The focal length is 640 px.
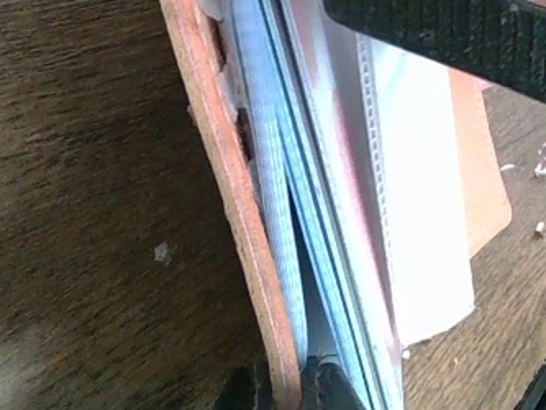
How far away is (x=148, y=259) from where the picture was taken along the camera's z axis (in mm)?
117

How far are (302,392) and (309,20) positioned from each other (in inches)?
1.99

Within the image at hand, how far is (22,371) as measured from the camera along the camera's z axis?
99 millimetres

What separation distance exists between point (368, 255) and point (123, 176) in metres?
0.045

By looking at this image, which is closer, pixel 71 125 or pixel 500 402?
pixel 71 125

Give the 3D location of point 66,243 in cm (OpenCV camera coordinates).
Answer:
(-3.4, 0.6, 10.5)

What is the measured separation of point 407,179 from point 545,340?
177 mm

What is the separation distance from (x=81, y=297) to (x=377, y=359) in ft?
0.161

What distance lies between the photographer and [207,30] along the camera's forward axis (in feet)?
0.238

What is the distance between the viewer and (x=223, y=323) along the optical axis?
129 mm

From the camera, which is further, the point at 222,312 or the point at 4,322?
the point at 222,312

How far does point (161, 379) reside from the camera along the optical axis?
0.118 metres

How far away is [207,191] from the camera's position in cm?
12.8

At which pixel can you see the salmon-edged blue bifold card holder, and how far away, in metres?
[182, 50], 0.070 metres

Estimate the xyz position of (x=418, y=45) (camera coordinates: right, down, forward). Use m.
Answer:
(0.018, -0.019, 0.077)

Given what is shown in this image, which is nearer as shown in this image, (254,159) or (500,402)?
(254,159)

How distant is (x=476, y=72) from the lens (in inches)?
2.98

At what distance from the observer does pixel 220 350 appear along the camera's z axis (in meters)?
0.129
